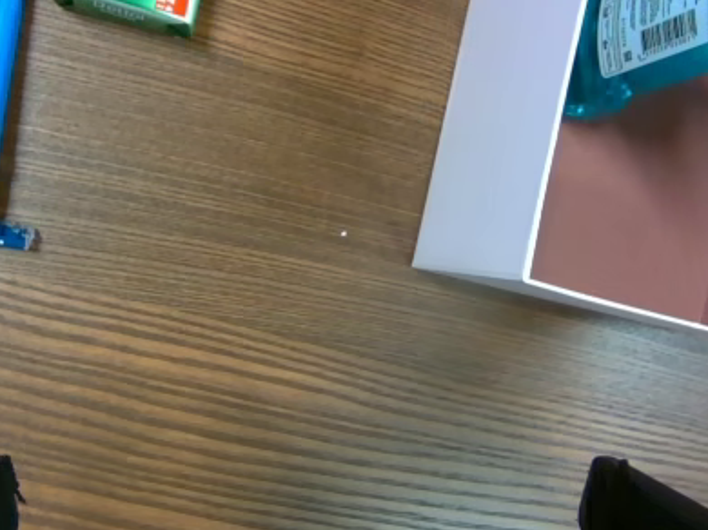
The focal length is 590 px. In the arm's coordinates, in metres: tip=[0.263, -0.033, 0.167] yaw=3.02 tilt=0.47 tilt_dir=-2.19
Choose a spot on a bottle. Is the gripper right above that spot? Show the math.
Bottle: pixel (694, 11)
Spot straight below the gripper: (205, 330)
Offset right in the picture ~ 0.175 m
Offset up in the picture ~ 0.130 m
Picture right, in the arm's axes = (cos(yaw), sin(yaw)) = (cos(3.02), sin(3.02)) = (-0.993, 0.121)
Picture up, in the arm's axes = (-sin(yaw), cos(yaw)) = (-0.121, -0.993)
Move = offset right * picture right + offset up * picture up = 0.175 * (-0.993, 0.121) + 0.130 * (-0.121, -0.993) = (-0.190, -0.108) m
New position = tip + move = (0.263, -0.033) + (-0.190, -0.108) = (0.073, -0.141) m
Distance to move = sqrt((-0.190)**2 + (-0.108)**2) = 0.219 m
Lined up (within 0.02 m)? 0.219 >= 0.02, so no
